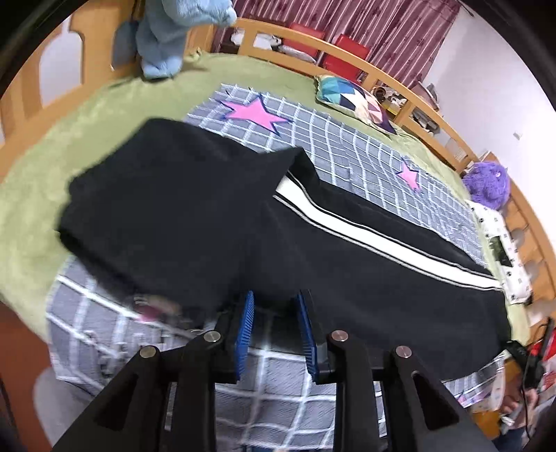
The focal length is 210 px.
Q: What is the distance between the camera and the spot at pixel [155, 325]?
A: About 5.7 in.
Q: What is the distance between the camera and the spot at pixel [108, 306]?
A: About 5.3 in.
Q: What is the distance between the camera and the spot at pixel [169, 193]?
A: About 7.1 in.
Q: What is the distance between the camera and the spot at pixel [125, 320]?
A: About 5.3 in.
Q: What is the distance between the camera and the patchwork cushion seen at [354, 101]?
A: About 25.5 in.
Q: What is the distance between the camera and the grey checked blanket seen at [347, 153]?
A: About 17.7 in.
